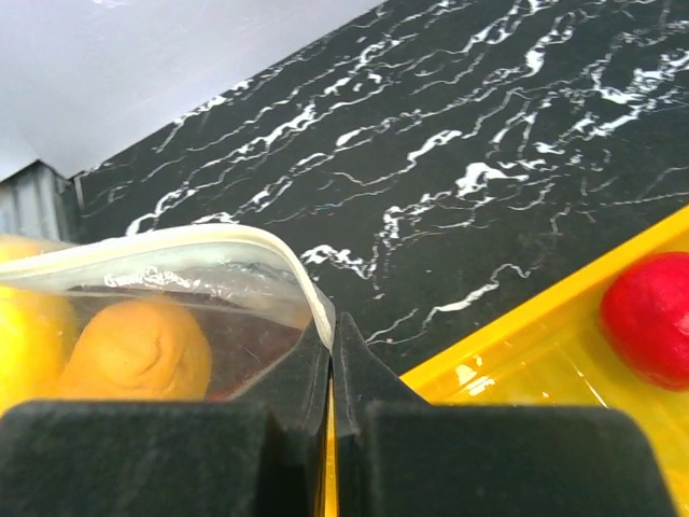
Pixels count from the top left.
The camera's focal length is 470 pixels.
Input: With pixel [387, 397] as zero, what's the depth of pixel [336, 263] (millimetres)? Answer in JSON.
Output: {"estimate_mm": 313}
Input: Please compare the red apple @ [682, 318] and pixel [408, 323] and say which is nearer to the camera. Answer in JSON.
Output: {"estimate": "red apple @ [682, 318]"}
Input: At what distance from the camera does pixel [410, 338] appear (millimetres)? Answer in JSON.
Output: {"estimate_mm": 352}
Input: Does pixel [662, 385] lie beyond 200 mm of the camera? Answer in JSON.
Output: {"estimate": true}
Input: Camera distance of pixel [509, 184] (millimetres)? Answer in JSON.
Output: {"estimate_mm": 388}
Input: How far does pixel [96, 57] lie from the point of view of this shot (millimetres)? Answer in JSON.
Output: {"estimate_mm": 479}
